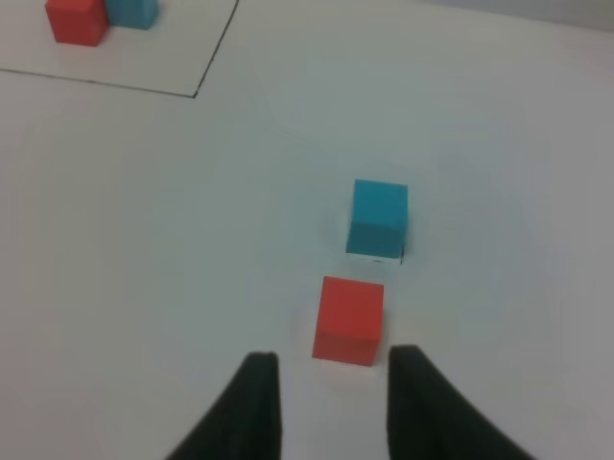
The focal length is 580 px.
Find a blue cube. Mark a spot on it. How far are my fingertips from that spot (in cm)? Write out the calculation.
Where the fingertips would meet: pixel (327, 381), depth ~ 12.0 cm
Blue cube: pixel (378, 218), depth ~ 40.1 cm
Forward = object depth - fingertip depth = 40.1 - 12.0 = 28.1 cm
Right of the fingertips ~ 4.6 cm
Down from the fingertips ~ -4.1 cm
Total distance = sqrt(forward**2 + right**2 + down**2) = sqrt(28.1**2 + 4.6**2 + (-4.1)**2) = 28.8 cm
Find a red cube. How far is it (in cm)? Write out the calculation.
Pixel: (348, 319)
Edges: (344, 363), (356, 281)
Apparent size = sqrt((356 - 344)**2 + (363 - 281)**2) = 83 px
Actual size ~ 5.3 cm
Depth = focal length * actual size / apparent size = 580 * 5.3 / 83 = 37.0 cm
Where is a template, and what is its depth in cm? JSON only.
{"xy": [78, 19], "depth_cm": 52.6}
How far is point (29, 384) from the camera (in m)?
0.347
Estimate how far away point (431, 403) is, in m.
0.092
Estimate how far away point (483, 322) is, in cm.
39.3
